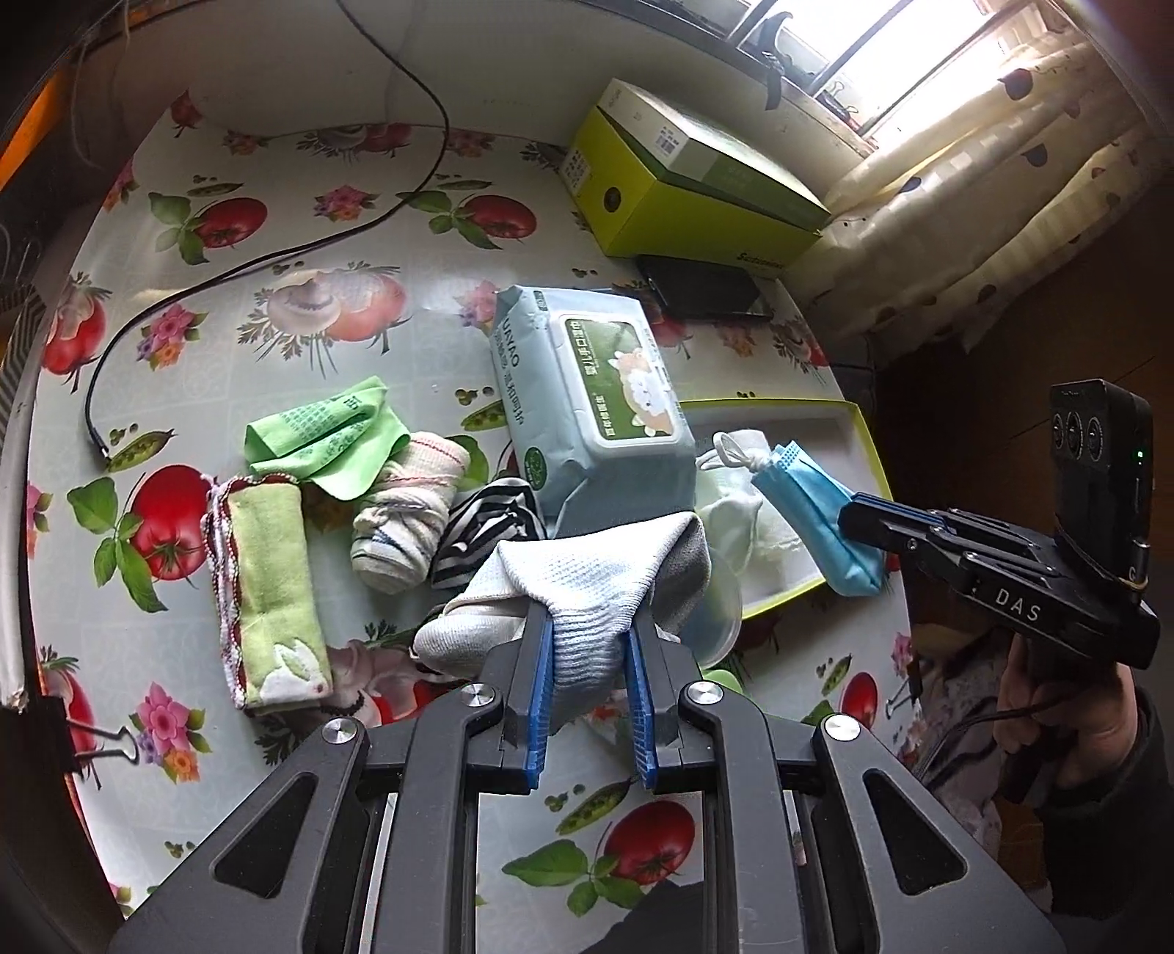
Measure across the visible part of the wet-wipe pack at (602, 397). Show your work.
Actual size ≈ 9.9 cm
Edge pixels: (507, 420), (670, 382)
Size in the image = √((670 - 507)² + (420 - 382)²) = 167 px
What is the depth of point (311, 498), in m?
0.220
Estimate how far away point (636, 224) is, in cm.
35.1
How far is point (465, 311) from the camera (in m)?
0.300
